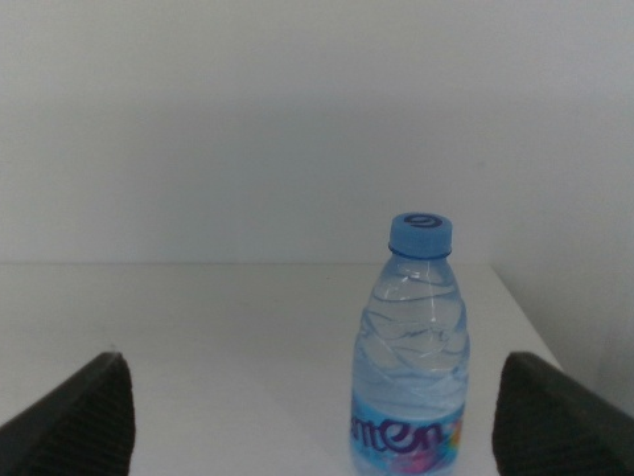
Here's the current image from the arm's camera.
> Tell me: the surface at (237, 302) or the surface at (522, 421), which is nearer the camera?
The surface at (522, 421)
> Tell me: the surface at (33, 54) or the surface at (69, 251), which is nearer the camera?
The surface at (33, 54)
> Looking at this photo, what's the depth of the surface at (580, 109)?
0.594 m
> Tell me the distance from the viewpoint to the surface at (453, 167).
0.615 m
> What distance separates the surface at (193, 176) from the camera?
0.608 m
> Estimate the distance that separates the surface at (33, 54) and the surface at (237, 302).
0.306 m
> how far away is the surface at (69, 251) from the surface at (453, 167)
0.419 m
